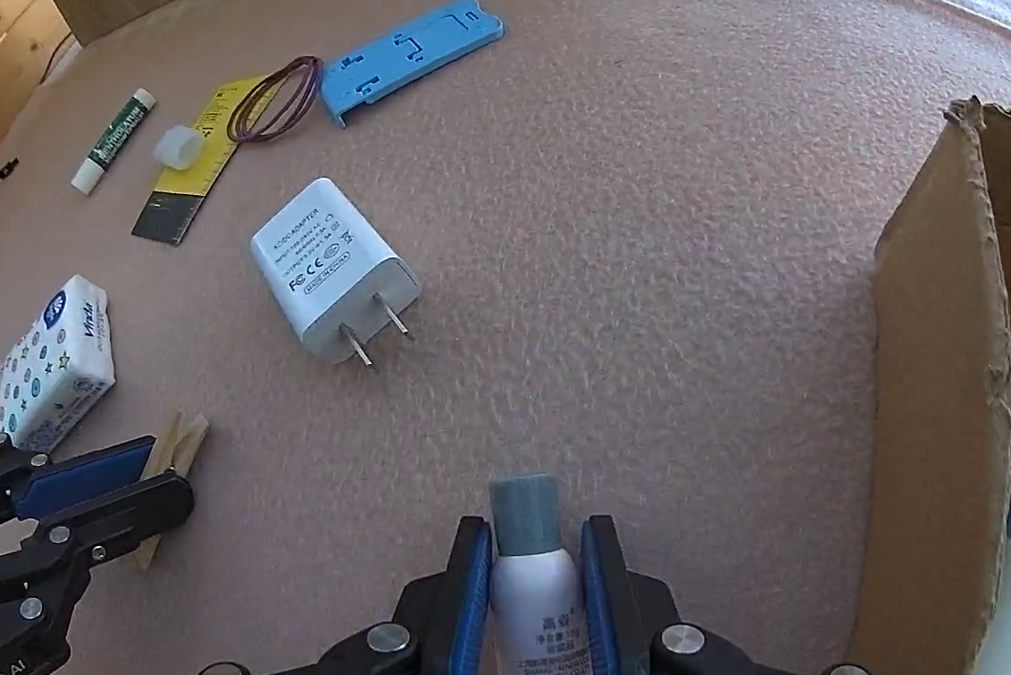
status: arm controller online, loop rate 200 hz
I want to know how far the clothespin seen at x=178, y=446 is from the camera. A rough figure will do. 16 cm
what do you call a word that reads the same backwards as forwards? it's called a palindrome.
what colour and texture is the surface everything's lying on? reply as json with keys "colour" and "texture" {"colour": "pinkish brown", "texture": "slightly bumpy"}
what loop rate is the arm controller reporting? the arm controller is reporting a loop rate of 200 hz.
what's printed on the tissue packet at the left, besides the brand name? small colourful stars and circles
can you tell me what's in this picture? a robot gripper holds a small white bottle over a pinkish surface scattered with little items like a charger plug, a tissue pack and a rubber band, with a cardboard box on the right.
